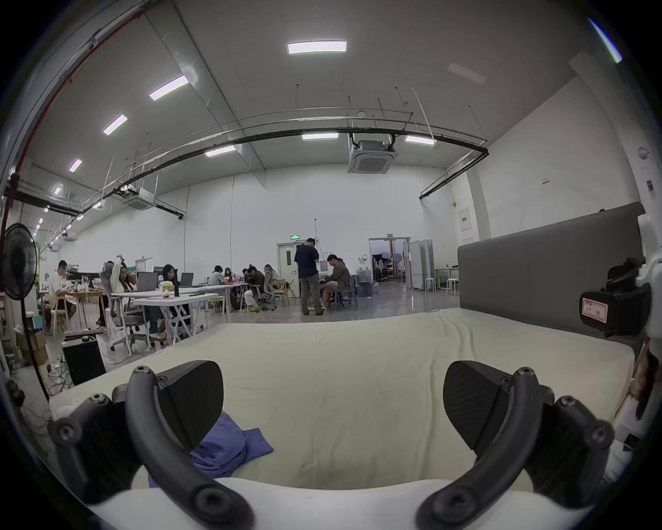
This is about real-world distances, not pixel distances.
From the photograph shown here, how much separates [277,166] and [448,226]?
7681mm

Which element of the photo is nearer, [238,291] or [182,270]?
[238,291]

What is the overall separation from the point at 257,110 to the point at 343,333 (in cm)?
570.5

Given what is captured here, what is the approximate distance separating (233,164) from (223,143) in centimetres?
369.3

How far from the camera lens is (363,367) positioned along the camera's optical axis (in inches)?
26.38

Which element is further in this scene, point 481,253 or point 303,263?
point 303,263

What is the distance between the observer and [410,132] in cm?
342.1

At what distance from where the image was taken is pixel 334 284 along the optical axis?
4.249 meters

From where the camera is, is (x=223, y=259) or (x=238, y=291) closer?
(x=238, y=291)

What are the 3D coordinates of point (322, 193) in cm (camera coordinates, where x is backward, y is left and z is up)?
(-739.9, 34.8, 286.2)

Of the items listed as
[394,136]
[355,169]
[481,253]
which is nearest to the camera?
[481,253]

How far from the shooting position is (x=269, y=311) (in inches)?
185.44

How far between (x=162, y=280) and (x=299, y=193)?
6353 mm

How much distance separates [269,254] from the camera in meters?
7.238

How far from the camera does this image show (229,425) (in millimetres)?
330

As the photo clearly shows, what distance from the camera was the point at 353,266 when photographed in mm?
7356

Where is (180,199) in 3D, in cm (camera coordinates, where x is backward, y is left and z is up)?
(-710.1, 708.5, 310.0)

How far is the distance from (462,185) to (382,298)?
19.541 feet

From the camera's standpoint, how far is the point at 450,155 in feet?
20.762

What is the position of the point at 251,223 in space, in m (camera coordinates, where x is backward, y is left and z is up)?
(-7.234, 3.146, 1.655)

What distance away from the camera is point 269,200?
23.939ft

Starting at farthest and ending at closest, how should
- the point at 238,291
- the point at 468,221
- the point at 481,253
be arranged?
the point at 468,221
the point at 238,291
the point at 481,253

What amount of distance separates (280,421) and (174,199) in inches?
416.30
